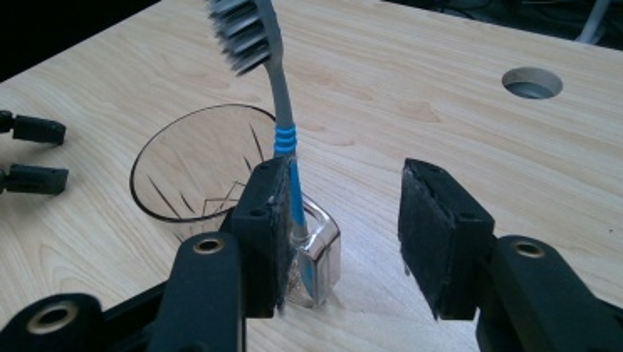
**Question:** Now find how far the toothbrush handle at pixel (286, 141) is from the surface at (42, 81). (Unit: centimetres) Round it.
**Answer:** 49 centimetres

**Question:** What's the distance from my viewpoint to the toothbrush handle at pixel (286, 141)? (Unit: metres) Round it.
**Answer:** 0.13 metres

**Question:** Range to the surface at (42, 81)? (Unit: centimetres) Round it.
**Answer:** 46 centimetres

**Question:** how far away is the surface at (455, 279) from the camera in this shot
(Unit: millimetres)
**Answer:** 76 millimetres

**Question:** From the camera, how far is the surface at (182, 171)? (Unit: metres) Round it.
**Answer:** 0.21 metres

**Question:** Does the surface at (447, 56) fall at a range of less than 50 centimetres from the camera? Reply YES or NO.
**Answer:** YES

